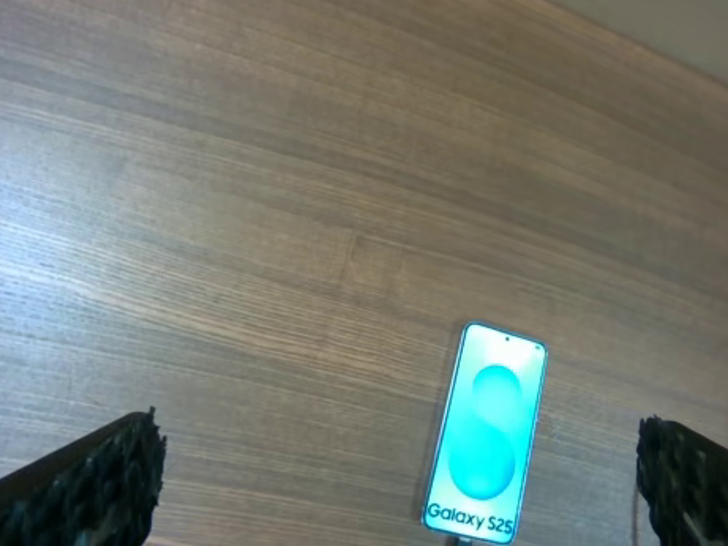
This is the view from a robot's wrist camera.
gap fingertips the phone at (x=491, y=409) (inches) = 11.7
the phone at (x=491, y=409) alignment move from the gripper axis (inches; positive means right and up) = 2.4, -7.5
